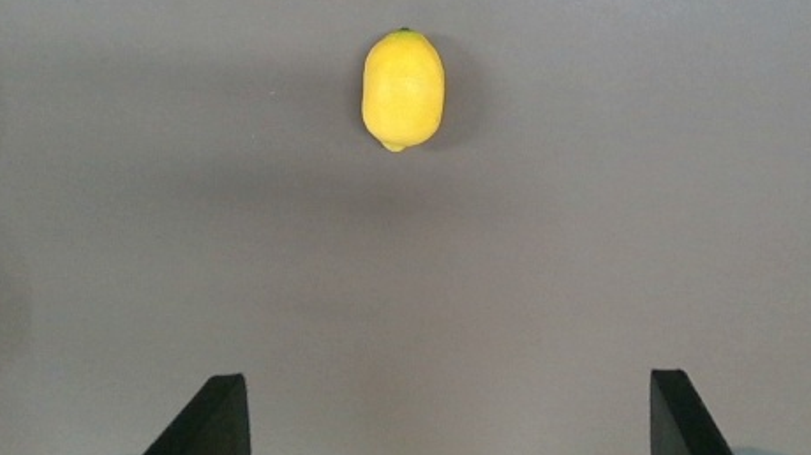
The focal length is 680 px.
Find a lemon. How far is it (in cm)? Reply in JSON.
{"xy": [402, 101], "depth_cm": 50.0}
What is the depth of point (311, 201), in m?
0.574
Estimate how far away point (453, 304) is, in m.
0.589
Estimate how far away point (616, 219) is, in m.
0.569
